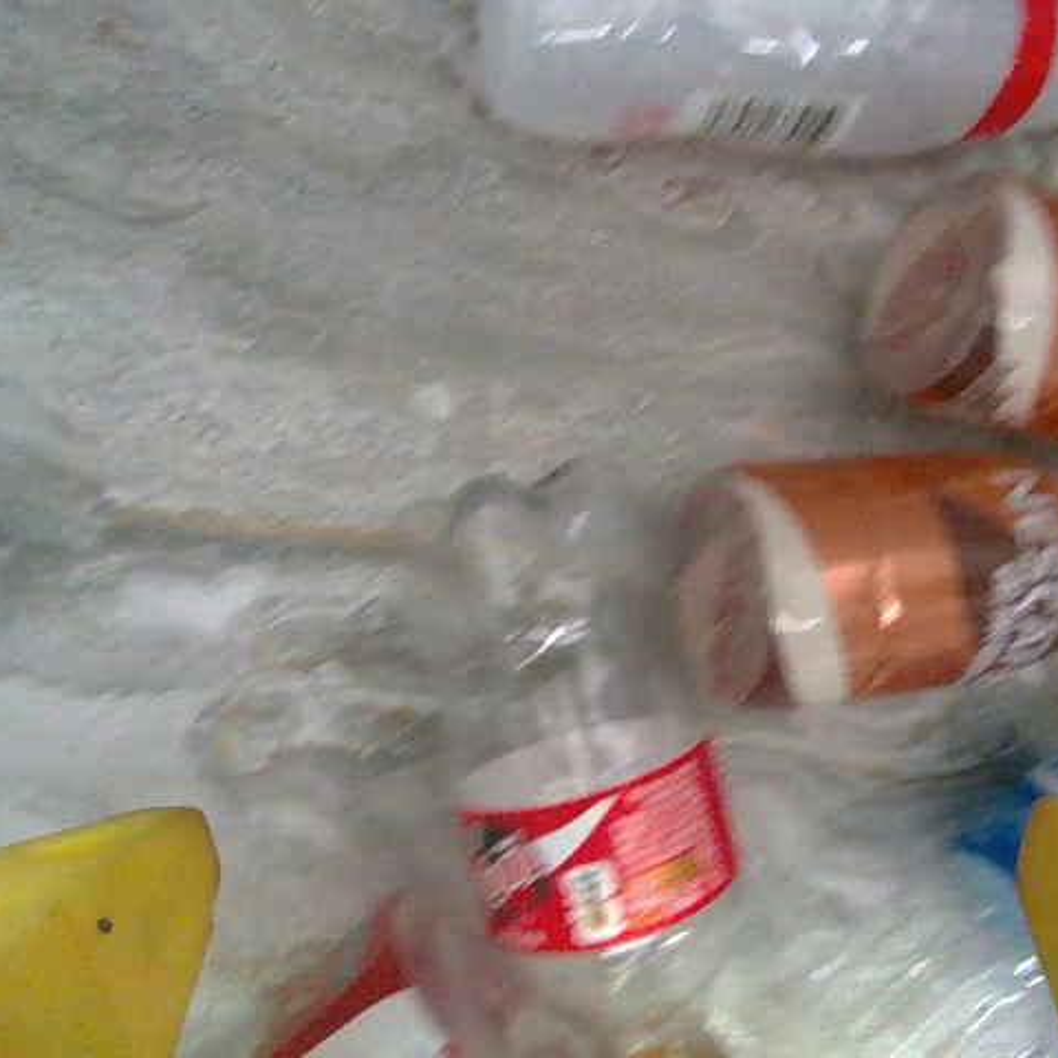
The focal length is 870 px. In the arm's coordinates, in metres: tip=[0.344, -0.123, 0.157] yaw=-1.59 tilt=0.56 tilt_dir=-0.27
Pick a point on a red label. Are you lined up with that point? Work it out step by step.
Red label: at (591, 849)
Where the gripper would land: (549, 741)
Offset right in the picture ≈ 0.008 m
Offset up in the picture ≈ -0.021 m
Picture right, in the arm's axes = (cos(yaw), sin(yaw)) = (cos(-1.59), sin(-1.59)) = (-0.019, -1.000)
Picture up, in the arm's axes = (-sin(yaw), cos(yaw)) = (1.000, -0.019)
Move = offset right × picture right + offset up × picture up = 0.008 × (-0.019, -1.000) + (-0.021) × (1.000, -0.019) = (-0.021, -0.008) m
Target = tip + move = (0.344, -0.123) + (-0.021, -0.008) = (0.323, -0.131) m
Length of the move = √((-0.021)² + (-0.008)²) = 0.022 m
Lined up (within 0.02 m)? 0.022 ≥ 0.02, so no
